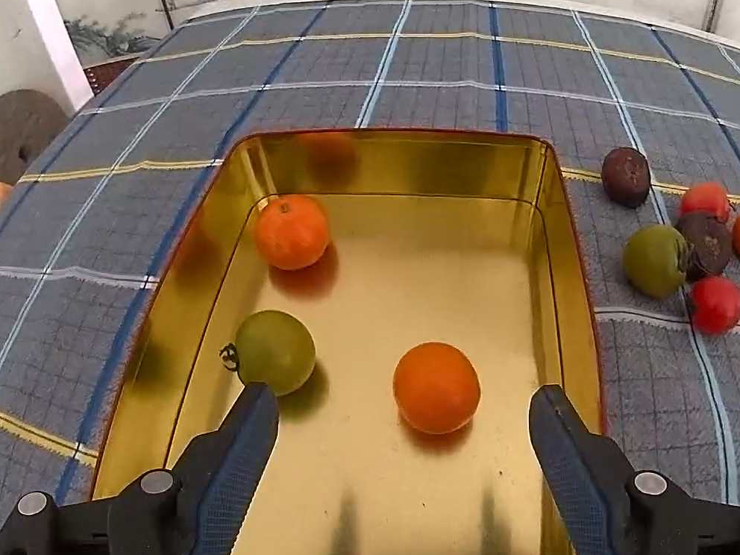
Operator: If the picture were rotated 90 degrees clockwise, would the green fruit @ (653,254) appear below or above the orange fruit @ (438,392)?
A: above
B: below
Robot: B
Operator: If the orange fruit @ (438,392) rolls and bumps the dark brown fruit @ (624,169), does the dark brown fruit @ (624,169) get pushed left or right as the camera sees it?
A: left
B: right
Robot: B
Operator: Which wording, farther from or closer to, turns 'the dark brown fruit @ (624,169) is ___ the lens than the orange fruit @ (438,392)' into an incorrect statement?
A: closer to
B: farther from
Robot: A
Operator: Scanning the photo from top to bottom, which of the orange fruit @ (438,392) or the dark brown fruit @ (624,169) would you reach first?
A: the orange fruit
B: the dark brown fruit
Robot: B
